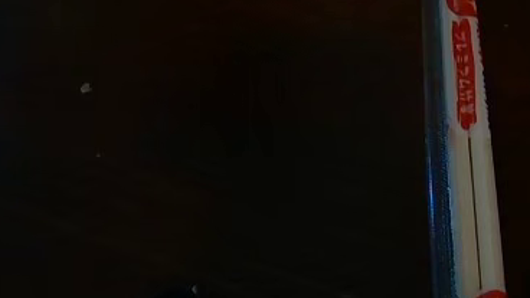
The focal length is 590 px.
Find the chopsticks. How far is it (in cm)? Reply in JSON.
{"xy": [468, 241], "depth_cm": 10.2}
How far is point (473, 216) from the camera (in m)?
0.10
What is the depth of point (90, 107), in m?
0.13
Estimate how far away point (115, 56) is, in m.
0.13
